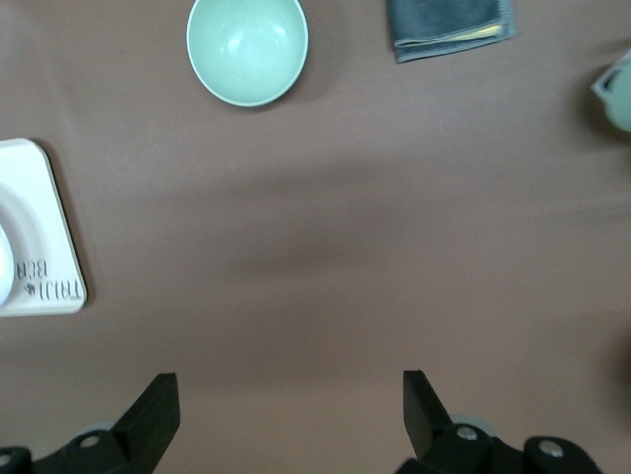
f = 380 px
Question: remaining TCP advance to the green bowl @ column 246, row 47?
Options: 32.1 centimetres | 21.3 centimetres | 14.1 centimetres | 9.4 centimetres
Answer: 32.1 centimetres

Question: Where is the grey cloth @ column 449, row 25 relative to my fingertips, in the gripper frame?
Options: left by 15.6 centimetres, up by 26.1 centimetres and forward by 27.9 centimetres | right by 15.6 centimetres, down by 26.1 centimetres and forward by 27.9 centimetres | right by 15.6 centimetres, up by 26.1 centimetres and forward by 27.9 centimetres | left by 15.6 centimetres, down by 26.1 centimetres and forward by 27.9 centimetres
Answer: right by 15.6 centimetres, up by 26.1 centimetres and forward by 27.9 centimetres

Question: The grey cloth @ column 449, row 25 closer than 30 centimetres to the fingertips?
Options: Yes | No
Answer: No

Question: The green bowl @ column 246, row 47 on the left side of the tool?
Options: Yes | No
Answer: Yes

